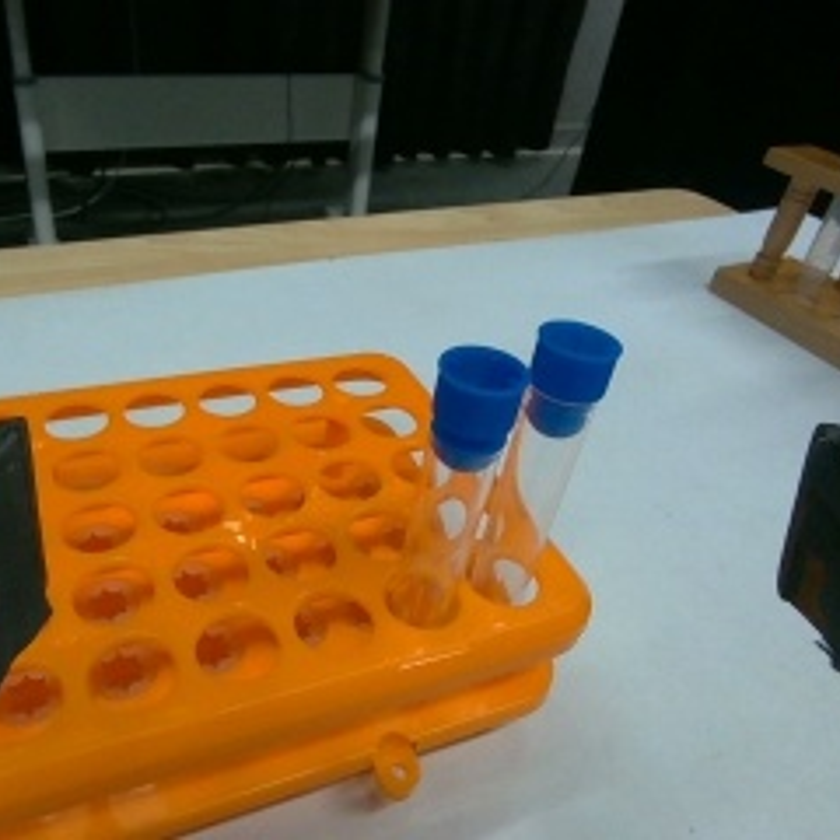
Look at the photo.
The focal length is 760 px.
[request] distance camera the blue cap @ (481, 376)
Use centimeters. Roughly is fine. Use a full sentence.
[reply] The range from the camera to the blue cap @ (481, 376) is 14 centimeters.
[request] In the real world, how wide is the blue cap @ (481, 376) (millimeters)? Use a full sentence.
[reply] From the image, the width of the blue cap @ (481, 376) is estimated at 15 millimeters.
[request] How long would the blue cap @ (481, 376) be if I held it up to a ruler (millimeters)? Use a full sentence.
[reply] At full length, the blue cap @ (481, 376) measures close to 23 millimeters.
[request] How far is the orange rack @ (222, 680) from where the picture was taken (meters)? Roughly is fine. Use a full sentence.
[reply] The z-distance from the camera to the orange rack @ (222, 680) is 0.16 meters.
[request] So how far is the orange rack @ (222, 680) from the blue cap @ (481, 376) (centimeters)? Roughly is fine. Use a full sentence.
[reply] The orange rack @ (222, 680) and the blue cap @ (481, 376) sit about 8 centimeters from each other.
